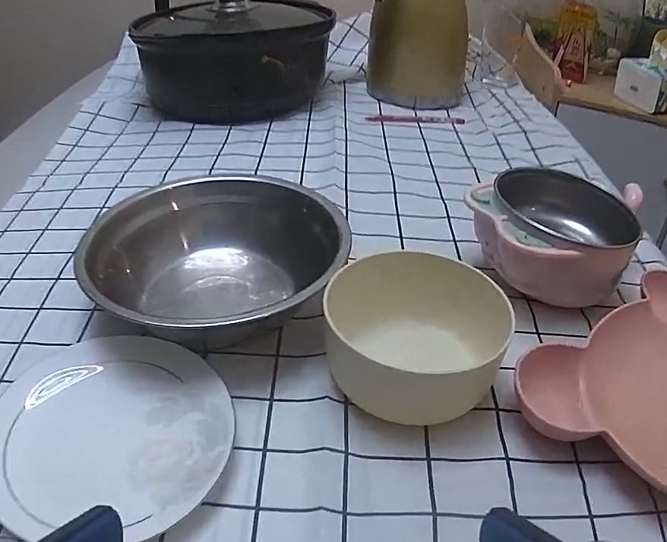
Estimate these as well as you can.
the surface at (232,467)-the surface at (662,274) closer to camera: The surface at (232,467)
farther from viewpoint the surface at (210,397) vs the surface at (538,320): The surface at (538,320)
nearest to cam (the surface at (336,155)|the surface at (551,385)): The surface at (551,385)
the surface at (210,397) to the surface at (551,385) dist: 0.211 m
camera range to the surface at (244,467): 0.297 m
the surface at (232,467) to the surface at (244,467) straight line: 0.006 m
